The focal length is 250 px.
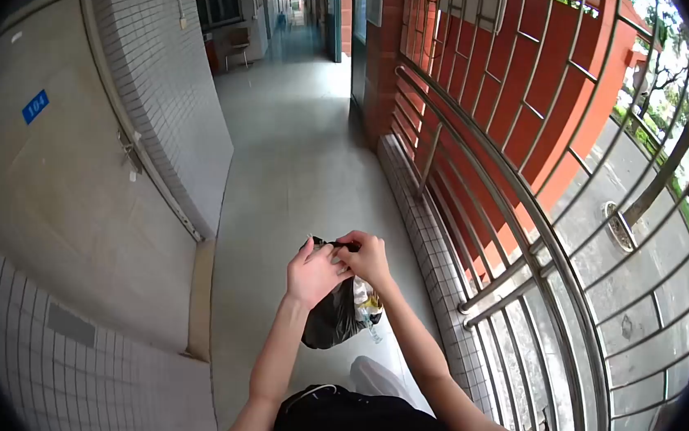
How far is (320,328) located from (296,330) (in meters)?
0.220

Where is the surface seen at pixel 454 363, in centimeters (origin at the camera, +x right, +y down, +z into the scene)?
(65.0, 88.1, 120.6)

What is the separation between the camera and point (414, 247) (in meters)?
1.752

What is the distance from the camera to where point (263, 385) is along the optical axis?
1.069 ft

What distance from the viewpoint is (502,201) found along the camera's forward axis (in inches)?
37.18

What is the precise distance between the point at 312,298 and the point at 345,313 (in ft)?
0.601

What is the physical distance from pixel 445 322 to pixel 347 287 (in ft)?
3.763

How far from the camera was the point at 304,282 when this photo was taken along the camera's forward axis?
387 millimetres

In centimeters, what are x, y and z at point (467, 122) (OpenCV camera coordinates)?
(60.4, -45.0, 107.1)

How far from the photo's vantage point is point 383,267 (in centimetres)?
41.3

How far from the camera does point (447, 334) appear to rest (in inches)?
51.32

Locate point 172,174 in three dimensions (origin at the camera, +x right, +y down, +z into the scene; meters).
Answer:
(-1.032, -0.235, 1.239)

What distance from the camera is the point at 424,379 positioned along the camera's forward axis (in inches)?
13.69

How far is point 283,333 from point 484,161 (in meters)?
1.097

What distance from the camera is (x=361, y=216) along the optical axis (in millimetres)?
2099

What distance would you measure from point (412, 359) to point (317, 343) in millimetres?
352

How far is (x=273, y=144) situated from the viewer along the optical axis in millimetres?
2318
